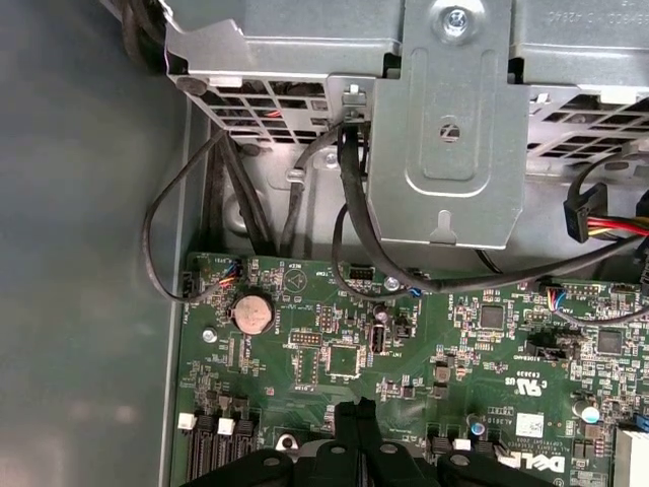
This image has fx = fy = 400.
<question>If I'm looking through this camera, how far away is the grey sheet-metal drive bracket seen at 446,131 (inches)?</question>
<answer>5.0 in</answer>
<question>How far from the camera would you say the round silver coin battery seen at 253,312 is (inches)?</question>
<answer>8.2 in</answer>
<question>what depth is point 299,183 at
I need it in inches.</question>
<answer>8.9 in</answer>
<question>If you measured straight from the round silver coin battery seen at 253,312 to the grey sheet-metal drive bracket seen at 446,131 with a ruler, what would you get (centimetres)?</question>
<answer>13.1 cm</answer>
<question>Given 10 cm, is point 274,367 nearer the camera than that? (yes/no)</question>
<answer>No</answer>
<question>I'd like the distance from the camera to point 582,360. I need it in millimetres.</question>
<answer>199 mm</answer>
